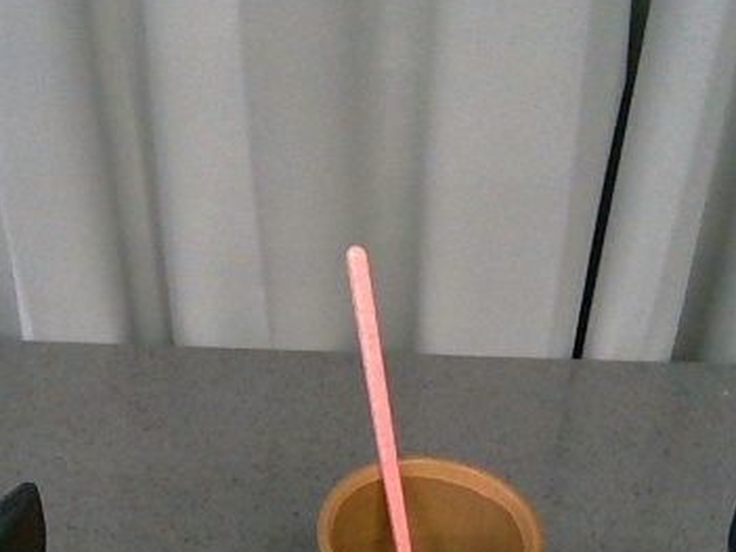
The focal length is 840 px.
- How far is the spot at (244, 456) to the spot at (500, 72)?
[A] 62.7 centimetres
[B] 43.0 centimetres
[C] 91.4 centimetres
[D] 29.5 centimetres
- [D] 29.5 centimetres
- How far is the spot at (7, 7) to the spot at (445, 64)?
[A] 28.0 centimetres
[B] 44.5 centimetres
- [A] 28.0 centimetres
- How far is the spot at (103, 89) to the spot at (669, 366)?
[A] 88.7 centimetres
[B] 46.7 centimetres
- [B] 46.7 centimetres
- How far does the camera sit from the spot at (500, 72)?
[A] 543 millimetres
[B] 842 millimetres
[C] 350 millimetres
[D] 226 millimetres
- [A] 543 millimetres
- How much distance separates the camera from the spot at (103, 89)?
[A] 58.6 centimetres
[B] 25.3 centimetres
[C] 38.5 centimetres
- [A] 58.6 centimetres
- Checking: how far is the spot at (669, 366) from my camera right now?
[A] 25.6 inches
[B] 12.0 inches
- [A] 25.6 inches
